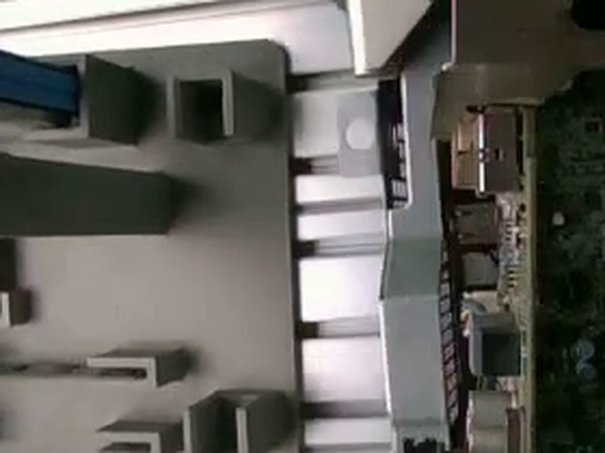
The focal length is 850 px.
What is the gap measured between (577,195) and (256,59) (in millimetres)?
166

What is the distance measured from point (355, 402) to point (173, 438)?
9.1cm

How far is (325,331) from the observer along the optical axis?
41.6 cm

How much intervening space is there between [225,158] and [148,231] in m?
0.05

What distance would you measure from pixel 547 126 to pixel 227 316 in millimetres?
179

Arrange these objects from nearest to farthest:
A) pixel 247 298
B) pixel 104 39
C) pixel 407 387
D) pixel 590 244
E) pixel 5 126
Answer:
1. pixel 407 387
2. pixel 590 244
3. pixel 5 126
4. pixel 247 298
5. pixel 104 39

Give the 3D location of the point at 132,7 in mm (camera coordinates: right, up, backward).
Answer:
(-82, 108, -446)

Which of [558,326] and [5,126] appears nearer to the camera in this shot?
[558,326]

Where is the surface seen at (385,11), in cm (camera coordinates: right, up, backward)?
(2.3, 5.8, -23.3)

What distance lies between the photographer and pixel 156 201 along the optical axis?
16.76 inches

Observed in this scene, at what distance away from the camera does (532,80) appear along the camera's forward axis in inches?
5.30

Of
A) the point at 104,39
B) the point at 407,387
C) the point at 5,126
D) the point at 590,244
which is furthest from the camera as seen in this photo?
the point at 104,39

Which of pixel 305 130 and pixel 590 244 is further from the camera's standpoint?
pixel 305 130

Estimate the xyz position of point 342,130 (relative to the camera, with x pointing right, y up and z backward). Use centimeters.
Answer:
(2.0, 4.5, -41.0)

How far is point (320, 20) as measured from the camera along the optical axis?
16.29 inches

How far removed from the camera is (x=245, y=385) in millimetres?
424

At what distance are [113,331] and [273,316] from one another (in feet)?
0.28

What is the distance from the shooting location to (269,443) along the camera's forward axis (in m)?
0.40

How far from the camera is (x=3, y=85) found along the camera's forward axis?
361 millimetres

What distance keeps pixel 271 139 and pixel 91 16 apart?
11.6cm

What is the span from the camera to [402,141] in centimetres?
24.6

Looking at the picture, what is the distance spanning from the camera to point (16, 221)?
31.7 cm

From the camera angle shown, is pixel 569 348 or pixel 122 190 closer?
pixel 569 348
